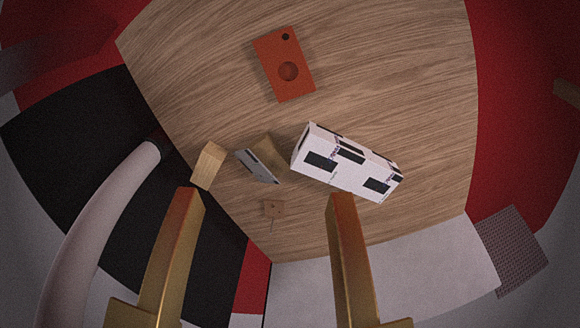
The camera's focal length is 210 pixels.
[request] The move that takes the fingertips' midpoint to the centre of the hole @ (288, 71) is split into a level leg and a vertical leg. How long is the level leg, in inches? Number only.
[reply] 0.9
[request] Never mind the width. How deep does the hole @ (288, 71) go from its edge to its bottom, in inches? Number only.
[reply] 0.4
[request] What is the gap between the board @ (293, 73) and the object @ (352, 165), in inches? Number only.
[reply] 2.3
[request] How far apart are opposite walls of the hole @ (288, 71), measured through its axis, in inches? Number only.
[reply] 1.5
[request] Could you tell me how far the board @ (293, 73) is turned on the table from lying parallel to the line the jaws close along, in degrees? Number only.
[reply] 66
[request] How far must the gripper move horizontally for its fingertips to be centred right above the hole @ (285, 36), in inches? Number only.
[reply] 3.4
